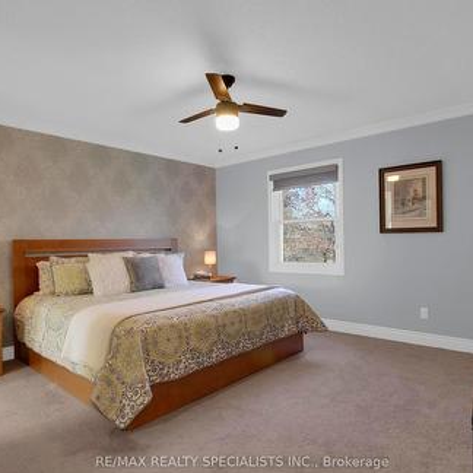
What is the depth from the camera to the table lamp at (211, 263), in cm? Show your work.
Edge pixels: (210, 250), (210, 276)
Physical size across the view ≈ 39.9 cm
Size in the image = 276 - 250 = 26 px
Focal length ≈ 370 px
Distance = focal length × physical size / size in the image = 370 × 39.9 / 26 = 567.8 cm
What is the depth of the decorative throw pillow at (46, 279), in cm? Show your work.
Edge pixels: (43, 260), (47, 294)
Physical size across the view ≈ 33.9 cm
Size in the image = √((47 - 43)² + (294 - 260)²) = 34 px
Distance = focal length × physical size / size in the image = 370 × 33.9 / 34 = 368.9 cm
